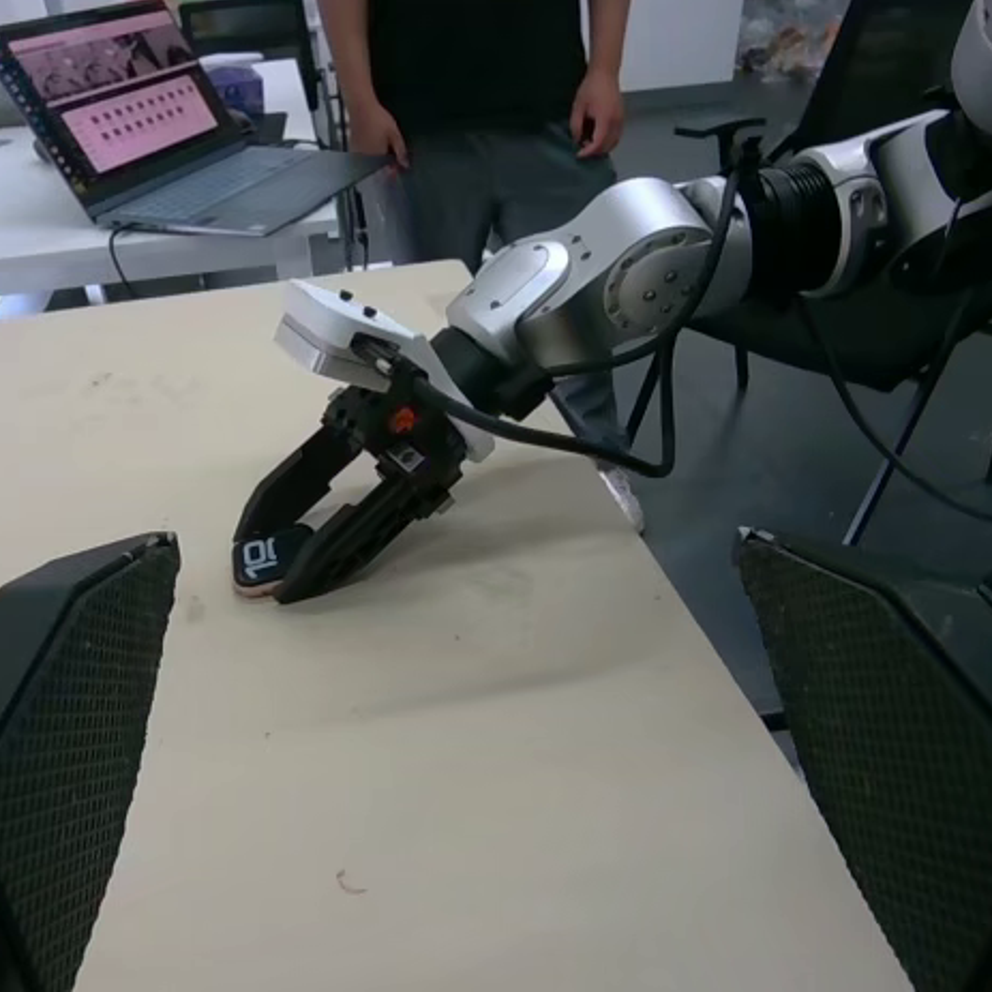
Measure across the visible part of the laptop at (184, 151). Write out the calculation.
True size ≈ 35.2 cm
Edges: (7, 25), (286, 224)
Apparent size = √((286 − 7)² + (224 − 25)²) = 343 px
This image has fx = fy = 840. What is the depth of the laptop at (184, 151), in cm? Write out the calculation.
Depth = focal length × true size ÷ apparent size = 840 × 35.2 ÷ 343 = 86.2 cm
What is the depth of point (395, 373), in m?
0.35
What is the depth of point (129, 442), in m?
0.51
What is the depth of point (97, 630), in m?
0.08
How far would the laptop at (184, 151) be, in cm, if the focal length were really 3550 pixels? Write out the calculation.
Depth = focal length × true size ÷ apparent size = 3550 × 35.2 ÷ 343 = 364.3 cm
